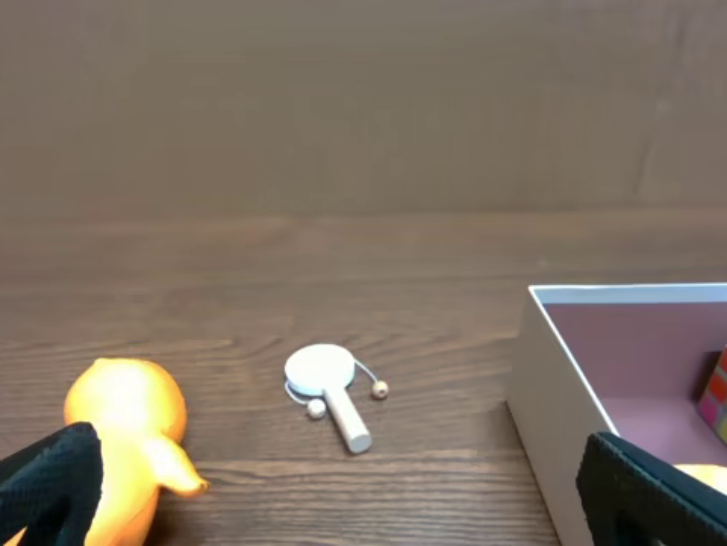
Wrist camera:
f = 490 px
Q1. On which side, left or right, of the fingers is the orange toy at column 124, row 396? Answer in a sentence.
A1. In the photo, the orange toy at column 124, row 396 is found to the left of the gripper.

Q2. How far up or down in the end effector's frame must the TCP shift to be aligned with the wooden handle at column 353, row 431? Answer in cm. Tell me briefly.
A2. Move the gripper 14 centimeters down.

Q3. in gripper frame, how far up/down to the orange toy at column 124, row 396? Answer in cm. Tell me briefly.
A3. Move the gripper 10 centimeters down.

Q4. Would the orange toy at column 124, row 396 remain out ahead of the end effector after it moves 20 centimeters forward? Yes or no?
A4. No.

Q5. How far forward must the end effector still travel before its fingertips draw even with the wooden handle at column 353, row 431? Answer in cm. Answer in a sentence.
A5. Projected onto the approach axis, the distance from the fingertips to the wooden handle at column 353, row 431 comes to 15 centimeters.

